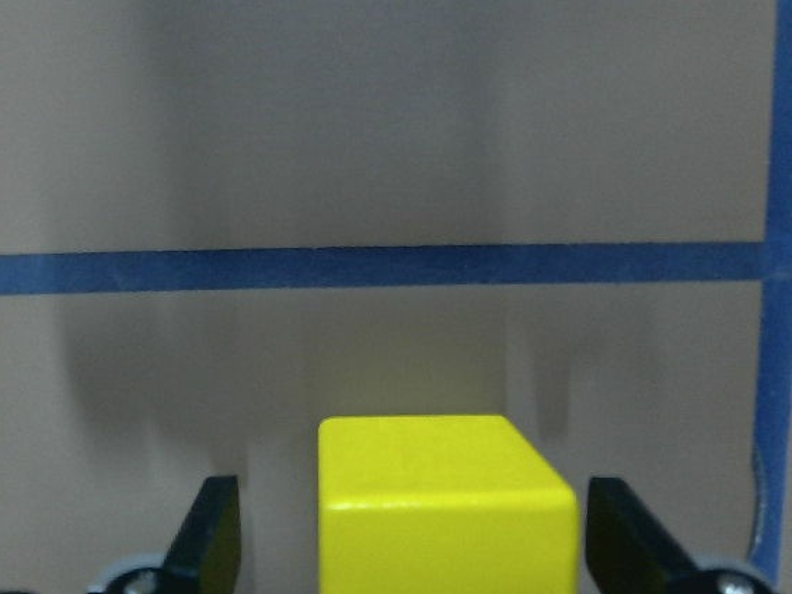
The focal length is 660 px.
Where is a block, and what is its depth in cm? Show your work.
Pixel: (450, 524)
Edge pixels: (320, 521), (578, 521)
Size in pixels = 578 - 320 = 258 px
Actual size: about 5.0 cm
Depth = focal length * actual size / size in pixels = 660 * 5.0 / 258 = 12.8 cm
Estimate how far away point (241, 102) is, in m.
0.16
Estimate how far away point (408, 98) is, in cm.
16.6
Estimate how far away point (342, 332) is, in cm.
17.4
